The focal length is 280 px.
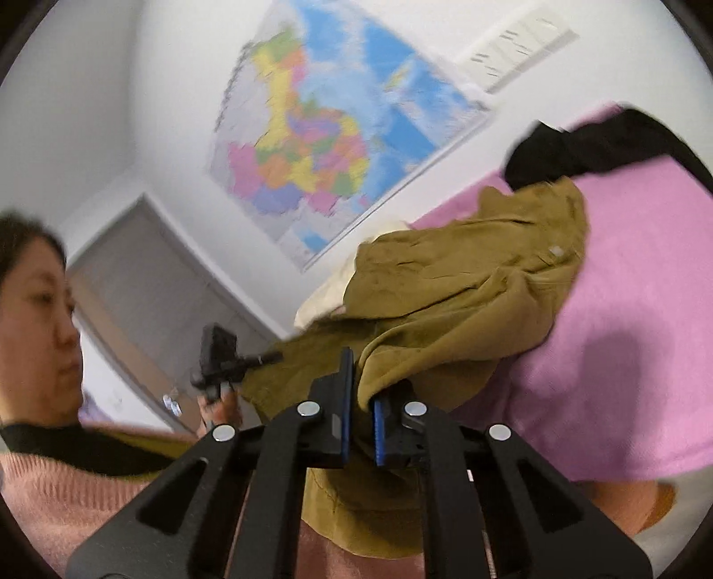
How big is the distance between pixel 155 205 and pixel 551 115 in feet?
6.80

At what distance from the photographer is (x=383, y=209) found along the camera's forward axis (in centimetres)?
73.9

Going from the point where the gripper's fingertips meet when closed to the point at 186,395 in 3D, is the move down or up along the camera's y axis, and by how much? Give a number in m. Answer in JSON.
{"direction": "down", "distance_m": 0.622}

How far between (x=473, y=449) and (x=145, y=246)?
2013 mm

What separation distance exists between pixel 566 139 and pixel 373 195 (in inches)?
20.51

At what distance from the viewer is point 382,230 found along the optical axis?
0.79 metres

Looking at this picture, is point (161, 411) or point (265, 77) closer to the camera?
point (265, 77)

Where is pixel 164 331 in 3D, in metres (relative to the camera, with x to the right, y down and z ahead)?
(-1.231, 0.246, 1.426)

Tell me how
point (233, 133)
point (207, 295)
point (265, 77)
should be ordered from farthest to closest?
point (207, 295) > point (233, 133) > point (265, 77)

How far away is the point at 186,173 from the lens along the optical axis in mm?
1056

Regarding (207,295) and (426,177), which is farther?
(207,295)

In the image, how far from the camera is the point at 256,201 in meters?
0.98

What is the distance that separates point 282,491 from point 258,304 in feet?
5.87

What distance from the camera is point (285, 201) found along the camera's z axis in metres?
0.90

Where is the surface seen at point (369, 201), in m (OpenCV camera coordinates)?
(0.035, -0.254, 0.741)

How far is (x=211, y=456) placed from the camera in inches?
2.05

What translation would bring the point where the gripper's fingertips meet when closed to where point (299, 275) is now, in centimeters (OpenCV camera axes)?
(-25.8, -11.3, 108.0)

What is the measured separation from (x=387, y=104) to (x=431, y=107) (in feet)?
0.34

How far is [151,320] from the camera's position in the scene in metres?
1.39

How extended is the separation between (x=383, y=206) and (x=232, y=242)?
36.13 inches

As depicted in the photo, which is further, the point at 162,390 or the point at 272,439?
the point at 162,390

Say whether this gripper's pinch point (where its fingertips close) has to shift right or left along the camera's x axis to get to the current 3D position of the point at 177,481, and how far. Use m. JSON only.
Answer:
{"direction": "left", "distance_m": 0.045}

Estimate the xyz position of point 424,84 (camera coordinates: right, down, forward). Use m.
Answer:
(0.140, -0.433, 0.437)

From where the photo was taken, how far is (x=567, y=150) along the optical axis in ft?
0.94

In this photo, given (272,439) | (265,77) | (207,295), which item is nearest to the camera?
(272,439)

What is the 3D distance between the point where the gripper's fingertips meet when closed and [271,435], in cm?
7.1

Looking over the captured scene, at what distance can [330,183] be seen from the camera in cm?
75.5
